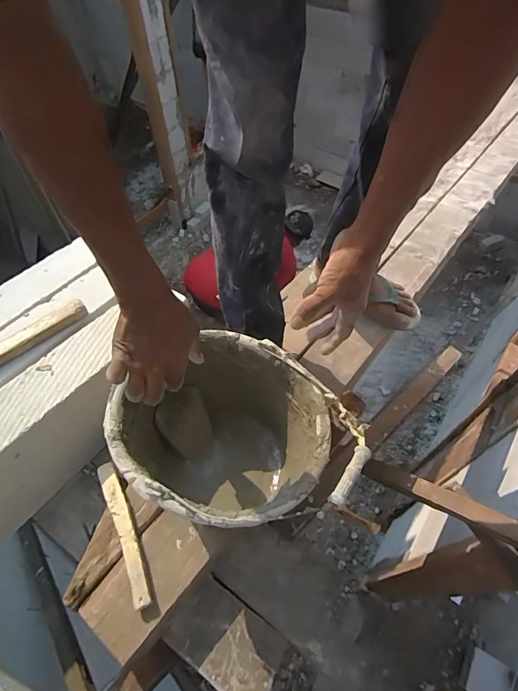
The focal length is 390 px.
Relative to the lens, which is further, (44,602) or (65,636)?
(44,602)

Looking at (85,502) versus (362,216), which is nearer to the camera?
(362,216)

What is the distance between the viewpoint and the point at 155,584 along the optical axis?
1.919 ft

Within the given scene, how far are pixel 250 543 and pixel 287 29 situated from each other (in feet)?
2.473

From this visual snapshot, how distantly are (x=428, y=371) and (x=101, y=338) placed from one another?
0.756m

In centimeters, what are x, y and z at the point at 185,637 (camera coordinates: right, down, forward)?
(-11.5, 45.8, 61.4)

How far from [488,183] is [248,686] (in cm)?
141.4

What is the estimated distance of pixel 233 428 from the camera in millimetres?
707

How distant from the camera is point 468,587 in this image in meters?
1.231

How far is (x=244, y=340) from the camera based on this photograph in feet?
1.952

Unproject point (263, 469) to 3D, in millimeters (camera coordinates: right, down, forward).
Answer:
(8, 212, 671)

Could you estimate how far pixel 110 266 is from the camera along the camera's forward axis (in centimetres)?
43.0

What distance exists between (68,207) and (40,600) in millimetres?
1612

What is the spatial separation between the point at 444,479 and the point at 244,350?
1497mm

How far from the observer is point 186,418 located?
2.139 ft

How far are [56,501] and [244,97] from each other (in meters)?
0.734

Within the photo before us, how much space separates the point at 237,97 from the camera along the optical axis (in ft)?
1.481

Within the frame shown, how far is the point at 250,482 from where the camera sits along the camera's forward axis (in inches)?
26.05

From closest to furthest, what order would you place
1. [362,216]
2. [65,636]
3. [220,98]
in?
[362,216], [220,98], [65,636]

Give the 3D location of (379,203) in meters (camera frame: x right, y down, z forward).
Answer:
(0.126, -0.149, 0.410)

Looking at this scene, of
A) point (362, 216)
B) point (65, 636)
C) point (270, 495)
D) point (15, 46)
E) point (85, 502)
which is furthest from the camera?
point (65, 636)

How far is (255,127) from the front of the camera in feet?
1.513

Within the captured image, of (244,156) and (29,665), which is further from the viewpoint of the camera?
(29,665)
